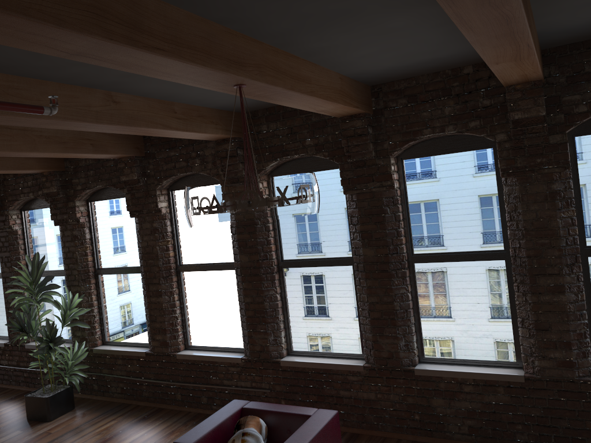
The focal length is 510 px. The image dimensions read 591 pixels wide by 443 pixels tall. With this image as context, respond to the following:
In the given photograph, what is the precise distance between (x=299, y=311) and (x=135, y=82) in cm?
303

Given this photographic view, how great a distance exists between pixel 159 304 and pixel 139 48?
466cm

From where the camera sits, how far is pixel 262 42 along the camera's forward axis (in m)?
3.14

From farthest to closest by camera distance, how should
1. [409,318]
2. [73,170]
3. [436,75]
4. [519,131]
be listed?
[73,170] → [409,318] → [436,75] → [519,131]

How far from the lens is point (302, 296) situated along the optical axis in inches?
219

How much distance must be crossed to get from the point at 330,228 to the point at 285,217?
268cm

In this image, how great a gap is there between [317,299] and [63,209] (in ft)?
12.6

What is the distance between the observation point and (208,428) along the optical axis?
423 centimetres

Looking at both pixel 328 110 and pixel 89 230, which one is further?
pixel 89 230

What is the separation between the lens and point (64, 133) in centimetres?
526

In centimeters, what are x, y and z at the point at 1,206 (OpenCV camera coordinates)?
(-438, 12, 762)

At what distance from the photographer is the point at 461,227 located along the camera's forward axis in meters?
4.75

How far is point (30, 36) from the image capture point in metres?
1.90

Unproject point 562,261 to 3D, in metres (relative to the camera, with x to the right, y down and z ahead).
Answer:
(2.19, 0.52, 4.20)

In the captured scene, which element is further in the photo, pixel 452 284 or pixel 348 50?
pixel 452 284

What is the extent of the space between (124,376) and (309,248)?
3162 millimetres

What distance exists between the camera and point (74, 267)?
7.00 metres

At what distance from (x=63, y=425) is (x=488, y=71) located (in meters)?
6.10

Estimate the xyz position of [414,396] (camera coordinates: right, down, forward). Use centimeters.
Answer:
(113, 188, 484)

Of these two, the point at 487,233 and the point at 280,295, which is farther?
the point at 280,295

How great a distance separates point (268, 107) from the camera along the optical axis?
535cm

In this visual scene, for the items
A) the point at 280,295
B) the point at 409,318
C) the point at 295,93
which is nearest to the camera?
the point at 295,93

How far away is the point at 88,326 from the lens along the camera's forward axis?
662cm
